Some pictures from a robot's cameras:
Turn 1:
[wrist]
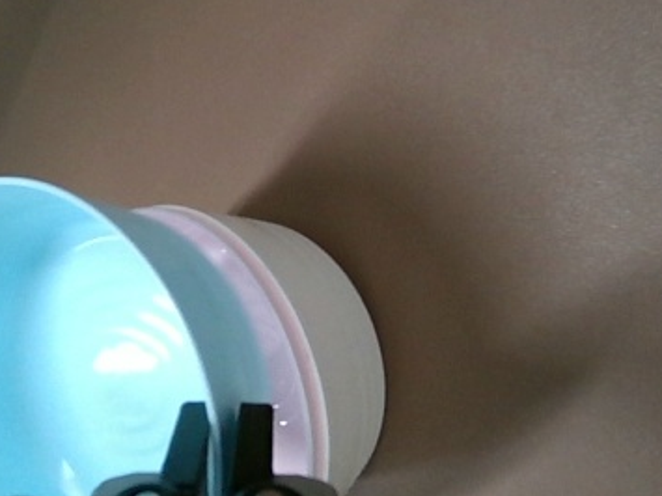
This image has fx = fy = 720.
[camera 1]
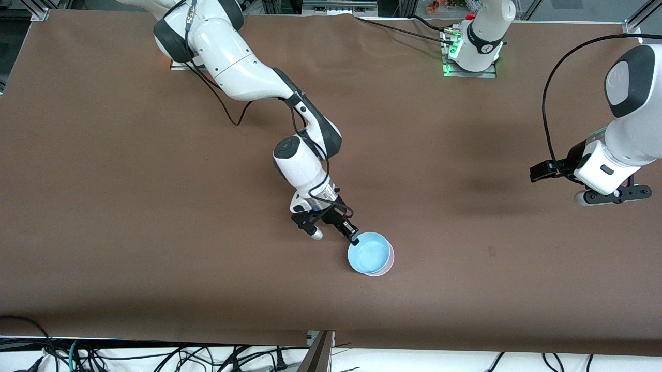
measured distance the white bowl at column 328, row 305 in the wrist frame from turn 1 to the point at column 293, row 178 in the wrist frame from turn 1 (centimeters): 5.7
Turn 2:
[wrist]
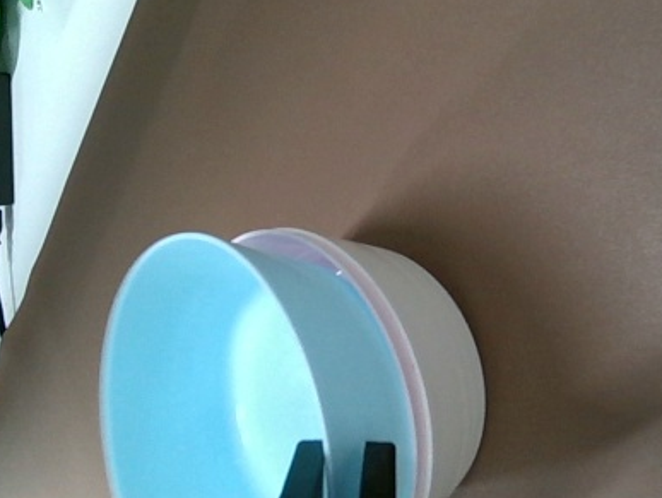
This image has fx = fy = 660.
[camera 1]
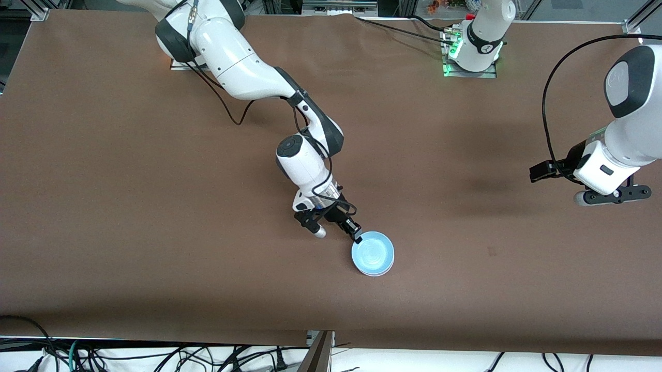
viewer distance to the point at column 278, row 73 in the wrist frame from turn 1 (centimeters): 24.9
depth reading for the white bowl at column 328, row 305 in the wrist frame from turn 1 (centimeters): 21.5
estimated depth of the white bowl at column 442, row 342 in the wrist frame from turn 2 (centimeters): 19.9
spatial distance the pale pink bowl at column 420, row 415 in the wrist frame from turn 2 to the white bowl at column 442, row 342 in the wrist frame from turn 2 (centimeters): 2.7
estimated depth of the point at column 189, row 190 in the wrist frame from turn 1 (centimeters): 28.7
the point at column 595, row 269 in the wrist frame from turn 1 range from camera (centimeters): 19.2
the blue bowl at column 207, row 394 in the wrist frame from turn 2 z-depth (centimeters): 24.3
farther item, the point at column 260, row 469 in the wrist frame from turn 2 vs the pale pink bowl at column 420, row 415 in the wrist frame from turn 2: point at column 260, row 469 in the wrist frame from turn 2
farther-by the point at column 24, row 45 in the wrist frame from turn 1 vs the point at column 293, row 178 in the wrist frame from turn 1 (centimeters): 10.0
